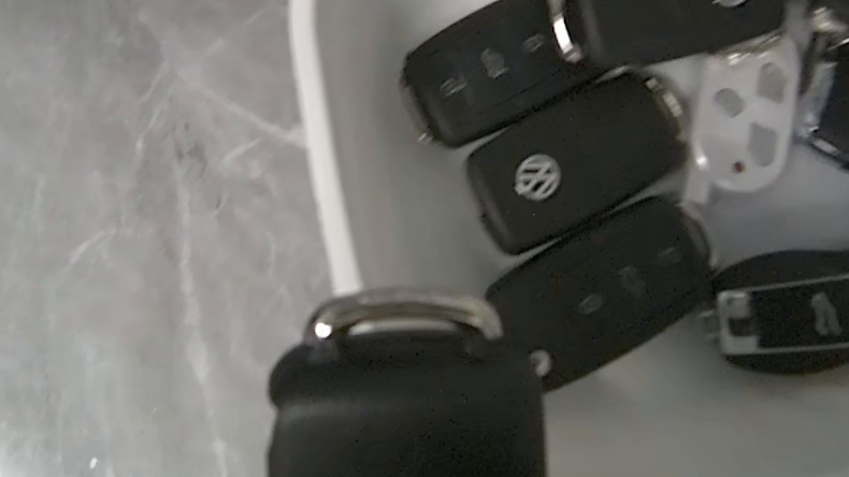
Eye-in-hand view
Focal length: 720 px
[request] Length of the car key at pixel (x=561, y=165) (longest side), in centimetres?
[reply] Approximately 6.7cm.
